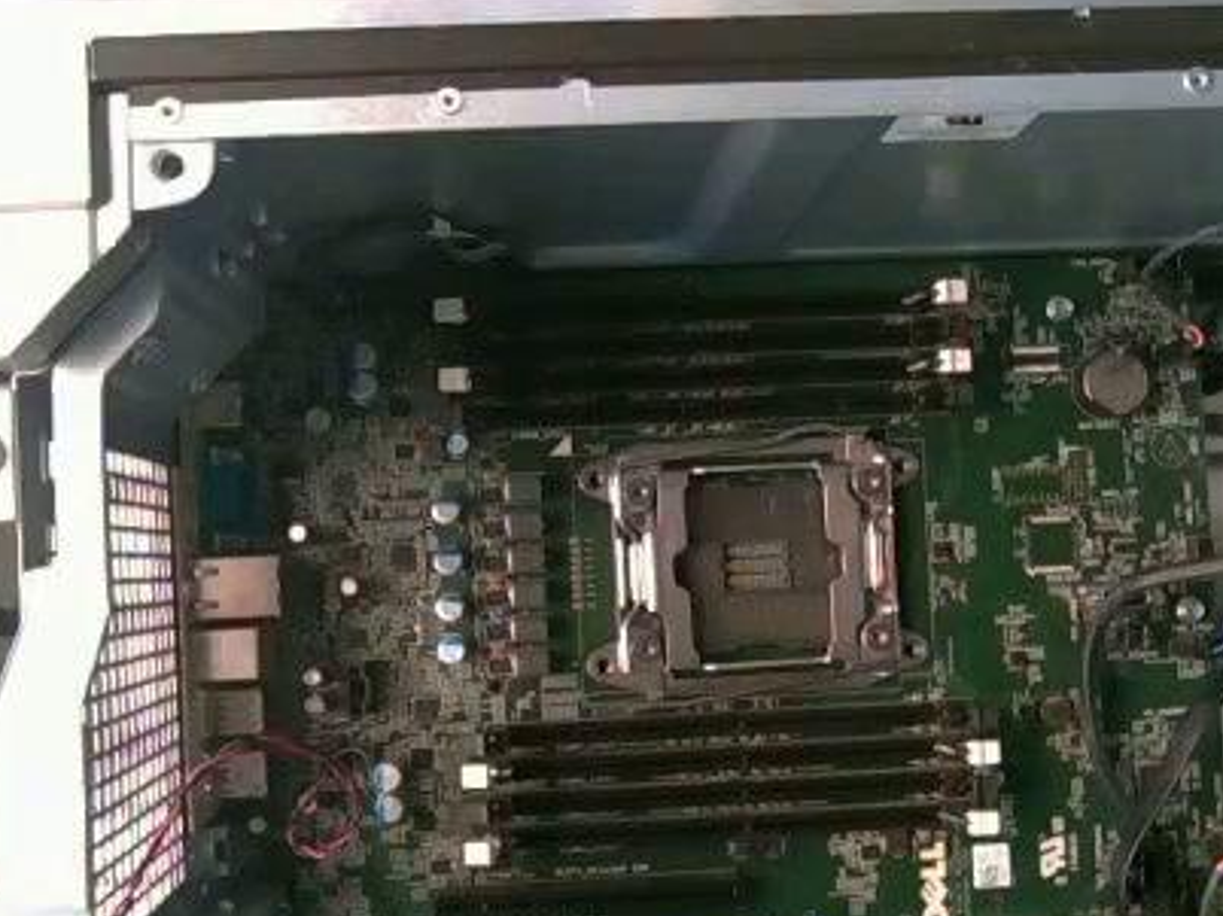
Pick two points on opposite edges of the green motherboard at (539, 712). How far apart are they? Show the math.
Real span ≈ 26.0 cm
Endpoints: (199, 712), (1072, 712)
Span in the image = 1072 - 199 = 873 px
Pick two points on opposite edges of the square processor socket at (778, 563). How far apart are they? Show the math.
Real span ≈ 8.2 cm
Endpoints: (620, 572), (893, 558)
Span in the image = √((893 - 620)² + (572 - 558)²) = 273 px
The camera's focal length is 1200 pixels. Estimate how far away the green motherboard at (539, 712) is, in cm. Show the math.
Depth = focal length × real span / span in the image = 1200 × 26.0 / 873 = 35.7 cm
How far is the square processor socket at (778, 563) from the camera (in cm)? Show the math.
Depth = focal length × real span / span in the image = 1200 × 8.2 / 273 = 36.0 cm
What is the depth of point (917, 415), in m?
0.36
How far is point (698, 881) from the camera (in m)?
0.36
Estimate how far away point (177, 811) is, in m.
0.31
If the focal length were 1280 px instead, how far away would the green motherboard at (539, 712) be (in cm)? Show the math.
Depth = focal length × real span / span in the image = 1280 × 26.0 / 873 = 38.1 cm
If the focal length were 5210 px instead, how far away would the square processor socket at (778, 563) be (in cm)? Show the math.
Depth = focal length × real span / span in the image = 5210 × 8.2 / 273 = 156.5 cm
